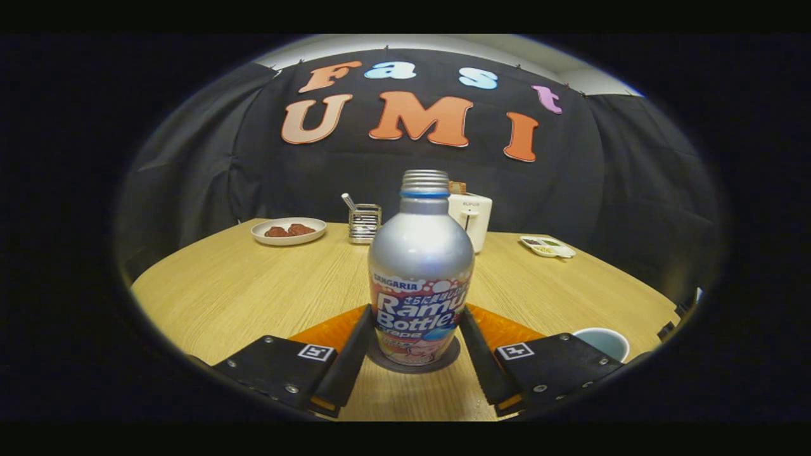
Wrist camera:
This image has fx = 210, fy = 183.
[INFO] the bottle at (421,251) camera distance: 10.1 cm
